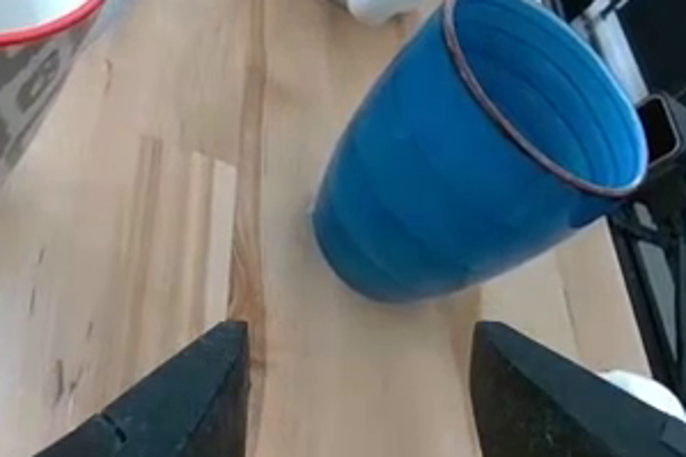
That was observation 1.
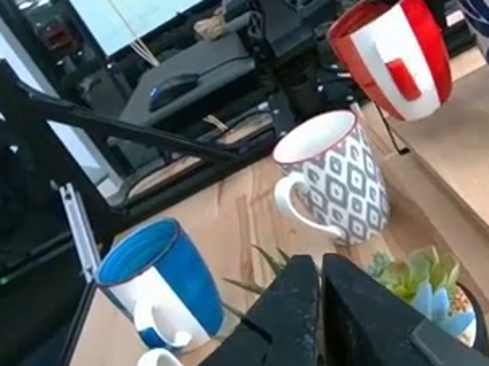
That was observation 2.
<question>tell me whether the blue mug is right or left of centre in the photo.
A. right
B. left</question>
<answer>B</answer>
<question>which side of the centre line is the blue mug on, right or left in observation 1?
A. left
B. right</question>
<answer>B</answer>
